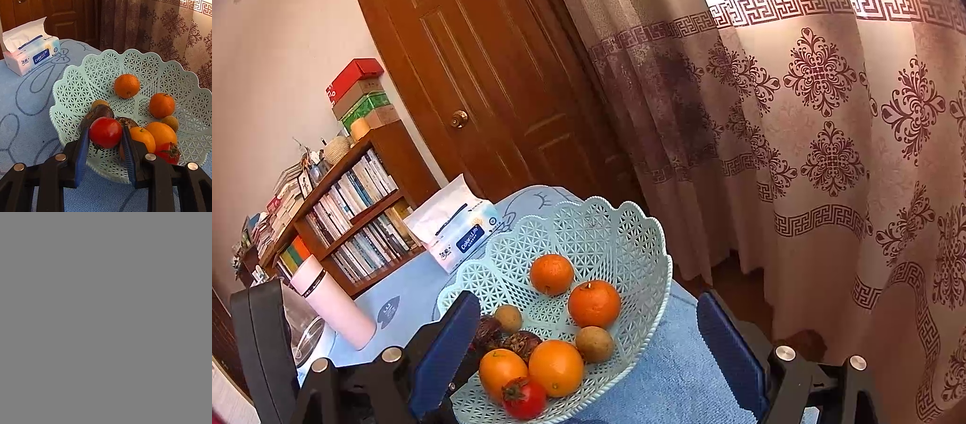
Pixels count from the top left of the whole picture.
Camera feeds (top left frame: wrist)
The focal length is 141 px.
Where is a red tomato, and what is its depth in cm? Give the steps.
Position in the image: (105, 132)
Edge pixels: (91, 125), (120, 139)
Span in pixels = sqrt((120 - 91)**2 + (139 - 125)**2) = 32 px
Real span ~ 2.7 cm
Depth = focal length * real span / span in pixels = 141 * 2.7 / 32 = 11.9 cm
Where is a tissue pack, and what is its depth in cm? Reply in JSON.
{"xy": [31, 55], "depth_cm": 27.2}
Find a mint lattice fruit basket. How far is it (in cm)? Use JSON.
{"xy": [194, 108], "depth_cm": 18.1}
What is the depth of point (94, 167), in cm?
10.4
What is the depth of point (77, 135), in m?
0.15
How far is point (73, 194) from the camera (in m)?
0.12
